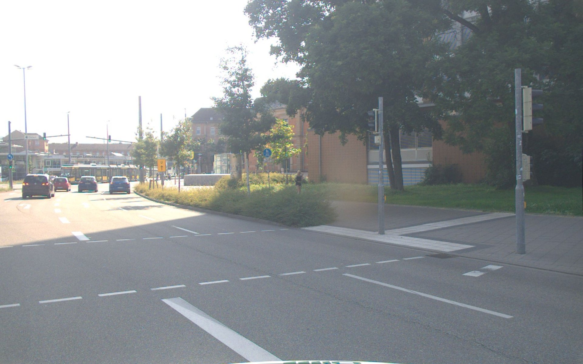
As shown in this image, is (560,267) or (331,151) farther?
(331,151)

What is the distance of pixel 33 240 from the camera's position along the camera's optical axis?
12412mm

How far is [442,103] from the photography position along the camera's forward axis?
1902 centimetres

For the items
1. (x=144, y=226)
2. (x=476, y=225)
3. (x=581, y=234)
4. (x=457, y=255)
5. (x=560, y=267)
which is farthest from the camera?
(x=144, y=226)

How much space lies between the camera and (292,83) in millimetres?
26681

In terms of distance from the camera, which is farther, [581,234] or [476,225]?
[476,225]

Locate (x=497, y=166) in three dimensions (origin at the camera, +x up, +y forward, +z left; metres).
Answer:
(0.74, 30.85, -12.68)

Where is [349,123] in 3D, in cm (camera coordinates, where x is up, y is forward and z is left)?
(272, 2535, -278)

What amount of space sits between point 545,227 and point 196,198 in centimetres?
1637

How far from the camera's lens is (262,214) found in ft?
57.6

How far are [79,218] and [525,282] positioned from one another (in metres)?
16.9

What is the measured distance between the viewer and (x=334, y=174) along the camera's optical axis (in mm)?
41905

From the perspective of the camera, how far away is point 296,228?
15162mm

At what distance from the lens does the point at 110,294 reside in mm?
6523

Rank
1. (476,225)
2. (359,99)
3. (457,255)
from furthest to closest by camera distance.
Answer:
(359,99), (476,225), (457,255)

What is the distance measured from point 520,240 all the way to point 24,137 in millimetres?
56846

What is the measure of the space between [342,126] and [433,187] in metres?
6.31

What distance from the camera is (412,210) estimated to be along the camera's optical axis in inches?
725

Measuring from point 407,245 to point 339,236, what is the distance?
7.79 feet

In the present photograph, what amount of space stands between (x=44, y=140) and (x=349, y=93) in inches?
1781

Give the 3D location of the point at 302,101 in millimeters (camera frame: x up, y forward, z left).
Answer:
(3681, 24320, -305)

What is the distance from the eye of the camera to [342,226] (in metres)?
15.0

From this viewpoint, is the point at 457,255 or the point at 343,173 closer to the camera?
the point at 457,255
